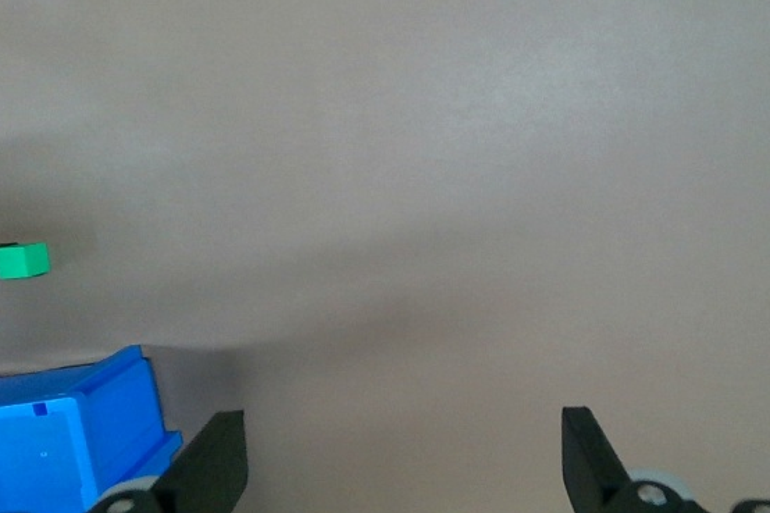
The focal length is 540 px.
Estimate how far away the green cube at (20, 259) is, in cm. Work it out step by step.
Real size ≈ 3.9 cm
Opposite edges: (20, 244), (21, 279)
Apparent size = √((21 − 20)² + (279 − 244)²) = 35 px
Distance from the camera = focal length × real size / apparent size = 540 × 3.9 / 35 = 60.2 cm
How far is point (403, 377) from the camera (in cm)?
64.2
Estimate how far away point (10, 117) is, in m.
0.61
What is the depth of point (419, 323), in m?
0.63
